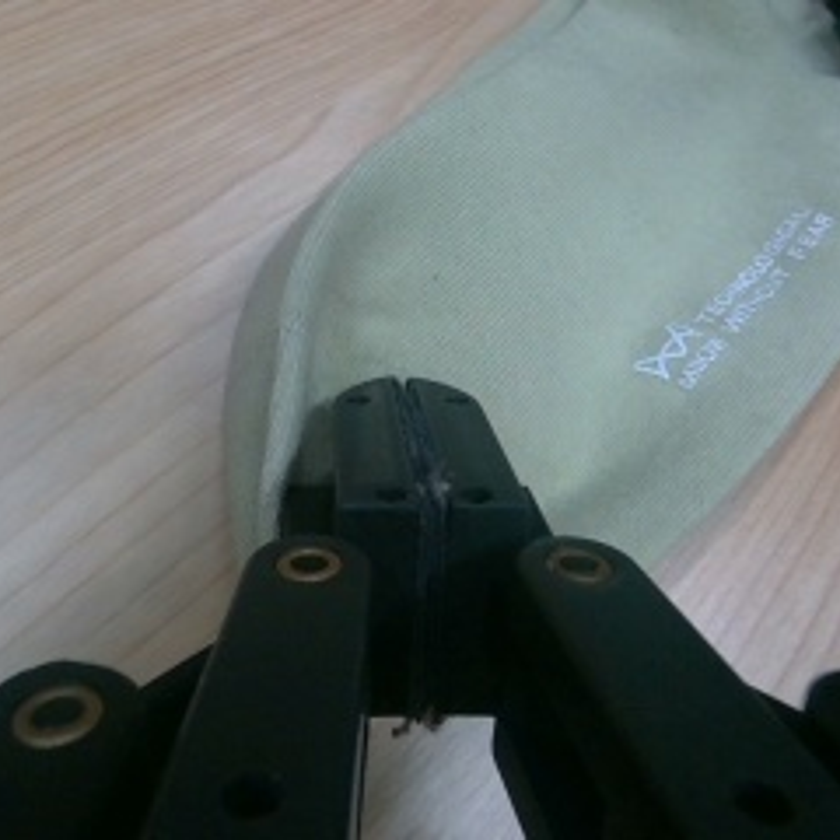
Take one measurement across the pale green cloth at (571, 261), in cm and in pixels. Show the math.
Physical size ≈ 7.4 cm
Endpoints: (421, 116), (765, 450)
Size in the image = √((765 - 421)² + (450 - 116)²) = 479 px
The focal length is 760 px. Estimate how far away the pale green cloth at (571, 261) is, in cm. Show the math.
Distance = focal length · physical size / size in the image = 760 · 7.4 / 479 = 11.7 cm
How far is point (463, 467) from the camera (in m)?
0.081
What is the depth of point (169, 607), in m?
0.104
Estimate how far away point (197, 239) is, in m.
0.127
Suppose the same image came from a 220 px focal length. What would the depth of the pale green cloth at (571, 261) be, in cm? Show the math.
Distance = focal length · physical size / size in the image = 220 · 7.4 / 479 = 3.4 cm
